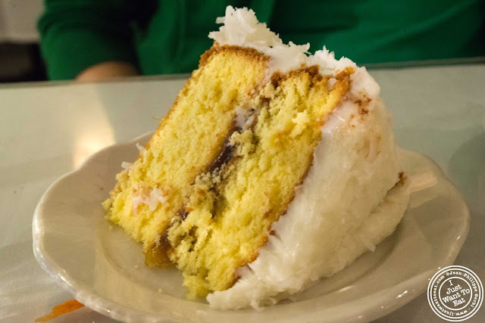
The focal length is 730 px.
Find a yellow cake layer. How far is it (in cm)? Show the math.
Location: (252, 180)
Opposite edges: (186, 284), (320, 76)
Size in the image = √((320 - 186)² + (284 - 76)²) = 247 px
True size ≈ 9.1 cm
Depth = focal length × true size / size in the image = 730 × 9.1 / 247 = 26.9 cm
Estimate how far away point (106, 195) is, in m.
0.310
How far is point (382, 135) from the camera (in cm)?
25.6
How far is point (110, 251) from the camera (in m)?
0.279
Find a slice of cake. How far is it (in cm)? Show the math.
Location: (263, 170)
Opposite edges: (151, 265), (367, 75)
Size in the image = √((367 - 151)² + (265 - 75)²) = 288 px
True size ≈ 10.6 cm
Depth = focal length × true size / size in the image = 730 × 10.6 / 288 = 26.9 cm
